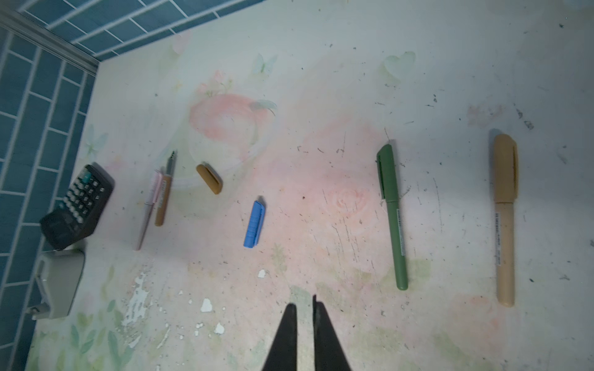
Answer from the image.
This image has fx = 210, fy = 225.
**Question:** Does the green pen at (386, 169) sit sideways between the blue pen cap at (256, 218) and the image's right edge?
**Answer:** yes

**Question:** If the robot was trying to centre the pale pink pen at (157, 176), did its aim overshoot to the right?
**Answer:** yes

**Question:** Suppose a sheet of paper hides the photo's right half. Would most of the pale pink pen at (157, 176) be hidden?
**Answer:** no

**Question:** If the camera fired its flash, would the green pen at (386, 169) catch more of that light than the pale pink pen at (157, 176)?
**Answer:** yes

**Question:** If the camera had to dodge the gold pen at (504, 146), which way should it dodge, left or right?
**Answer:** left

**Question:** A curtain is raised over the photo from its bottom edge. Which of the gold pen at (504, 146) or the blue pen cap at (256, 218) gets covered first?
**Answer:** the blue pen cap

